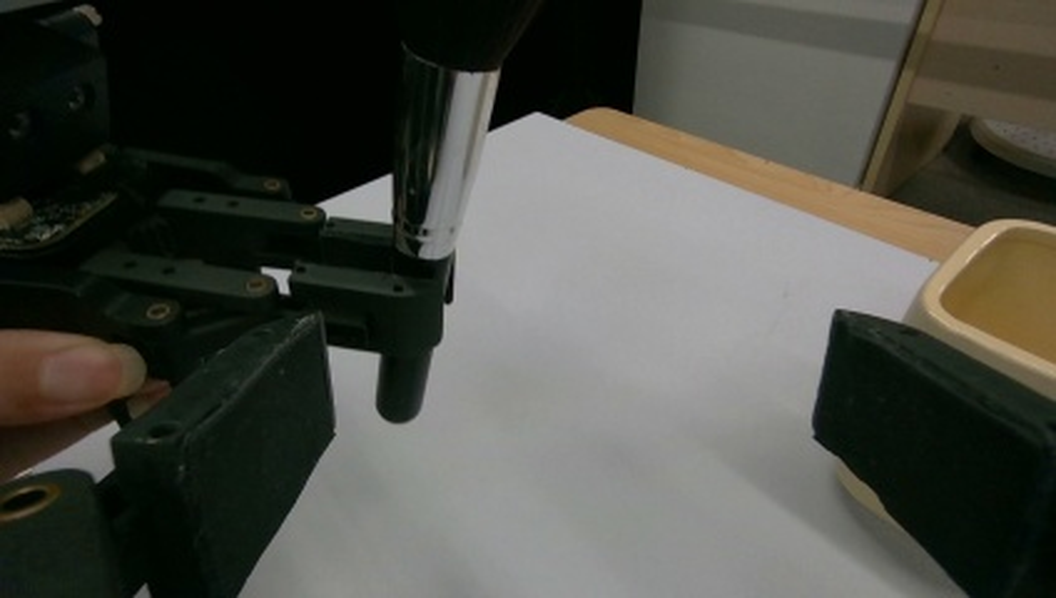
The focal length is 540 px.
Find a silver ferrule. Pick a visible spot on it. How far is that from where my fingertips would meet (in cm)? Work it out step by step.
Where the fingertips would meet: pixel (569, 330), depth ≈ 11.2 cm
Silver ferrule: pixel (449, 95), depth ≈ 11.1 cm
Ahead = object depth - fingertip depth = 11.1 - 11.2 = -0.1 cm
Right of the fingertips ≈ -2.5 cm
Down from the fingertips ≈ -4.8 cm
Distance = √(ahead² + right² + down²) = √((-0.1)² + (-2.5)² + (-4.8)²) = 5.4 cm
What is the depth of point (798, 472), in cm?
25.3
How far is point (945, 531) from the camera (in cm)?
6.8
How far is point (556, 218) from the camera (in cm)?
44.2
